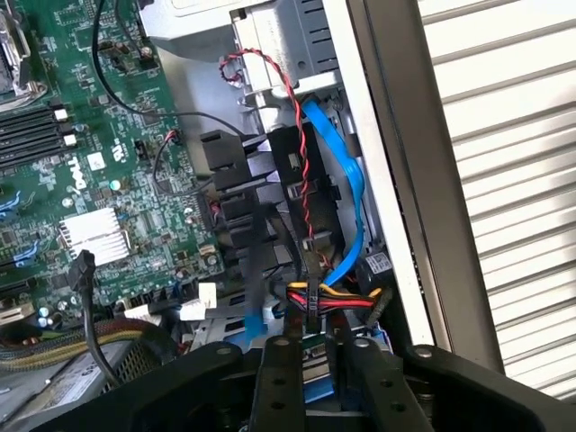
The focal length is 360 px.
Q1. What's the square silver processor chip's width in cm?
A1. About 4.6 cm.

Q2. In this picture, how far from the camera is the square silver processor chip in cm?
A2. About 29.3 cm.

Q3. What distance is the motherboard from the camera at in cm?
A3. About 29.8 cm.

